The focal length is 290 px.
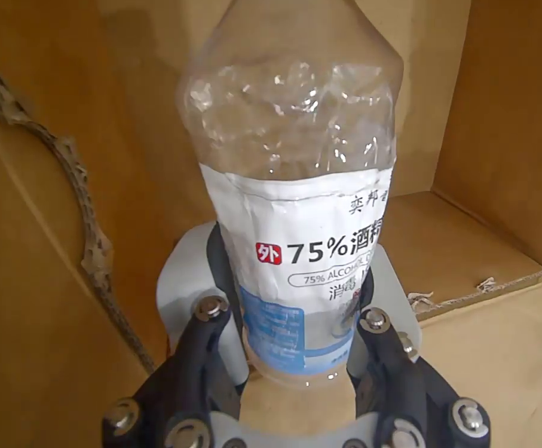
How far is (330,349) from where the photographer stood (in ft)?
0.35

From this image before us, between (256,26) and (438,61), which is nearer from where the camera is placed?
(256,26)

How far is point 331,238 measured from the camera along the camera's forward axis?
7.9 centimetres

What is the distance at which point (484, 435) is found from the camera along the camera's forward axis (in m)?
0.06

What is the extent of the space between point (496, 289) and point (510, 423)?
0.296 feet

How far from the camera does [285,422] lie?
0.494 feet

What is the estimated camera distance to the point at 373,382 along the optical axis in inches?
2.89

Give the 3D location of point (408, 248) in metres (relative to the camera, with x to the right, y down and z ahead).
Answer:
(0.115, 0.020, 0.229)

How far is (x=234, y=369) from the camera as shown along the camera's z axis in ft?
0.30

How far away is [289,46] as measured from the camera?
2.60 inches

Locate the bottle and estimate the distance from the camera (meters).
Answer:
[296, 130], 0.068 meters

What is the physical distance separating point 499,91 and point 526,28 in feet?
0.16

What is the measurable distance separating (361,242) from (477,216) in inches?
9.97

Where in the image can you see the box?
[15, 202]

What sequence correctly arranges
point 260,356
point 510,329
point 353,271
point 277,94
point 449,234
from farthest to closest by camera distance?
point 449,234
point 510,329
point 260,356
point 353,271
point 277,94

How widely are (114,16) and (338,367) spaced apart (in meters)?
0.25

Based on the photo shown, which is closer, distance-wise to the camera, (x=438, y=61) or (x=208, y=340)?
(x=208, y=340)

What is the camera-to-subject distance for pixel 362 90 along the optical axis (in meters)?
0.07

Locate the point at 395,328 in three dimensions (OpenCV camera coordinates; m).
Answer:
(0.040, 0.034, 0.086)
